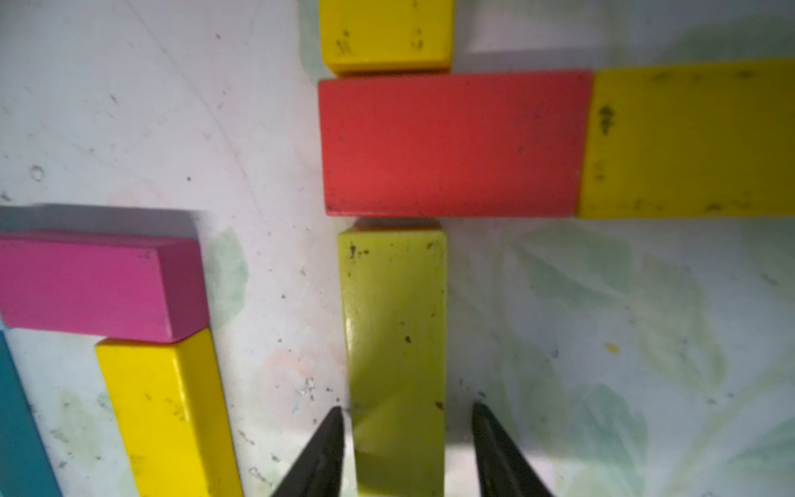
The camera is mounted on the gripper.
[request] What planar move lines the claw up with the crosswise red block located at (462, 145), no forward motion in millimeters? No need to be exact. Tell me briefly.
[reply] 14 millimeters right and 80 millimeters up, then it's aligned.
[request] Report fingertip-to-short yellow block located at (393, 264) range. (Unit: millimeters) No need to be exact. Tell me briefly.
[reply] The gap is 54 millimeters.
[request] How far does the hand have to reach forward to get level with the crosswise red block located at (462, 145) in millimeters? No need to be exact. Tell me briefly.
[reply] Roughly 6 millimeters.
